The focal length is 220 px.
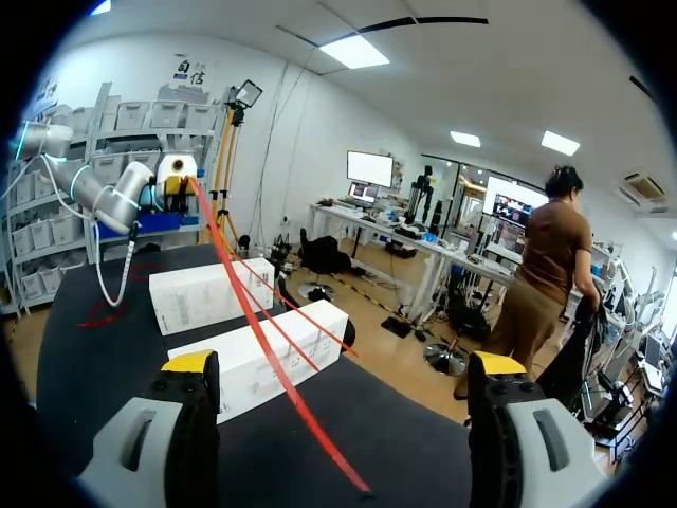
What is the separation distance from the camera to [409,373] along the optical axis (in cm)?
135.7

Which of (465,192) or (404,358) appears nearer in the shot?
(404,358)

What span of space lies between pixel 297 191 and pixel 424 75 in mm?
2371

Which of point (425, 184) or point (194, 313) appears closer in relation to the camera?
point (194, 313)

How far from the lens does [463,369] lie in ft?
4.561

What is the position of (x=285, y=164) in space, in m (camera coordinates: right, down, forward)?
(-0.778, -1.244, 2.684)

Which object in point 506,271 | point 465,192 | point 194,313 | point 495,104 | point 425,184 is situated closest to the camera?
point 194,313

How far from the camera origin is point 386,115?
3.839 metres

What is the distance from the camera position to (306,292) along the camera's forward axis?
2.135m

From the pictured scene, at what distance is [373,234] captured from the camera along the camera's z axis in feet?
14.293

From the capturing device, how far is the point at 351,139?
3.414 m

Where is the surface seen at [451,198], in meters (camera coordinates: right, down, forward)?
(2.731, -1.548, 5.088)

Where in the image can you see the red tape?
(275, 362)

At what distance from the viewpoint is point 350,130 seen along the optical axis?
331.8 centimetres

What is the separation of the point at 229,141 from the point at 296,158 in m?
1.042

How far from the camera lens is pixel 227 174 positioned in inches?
76.89

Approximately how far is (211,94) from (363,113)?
2665 mm

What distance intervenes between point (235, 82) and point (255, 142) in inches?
32.67
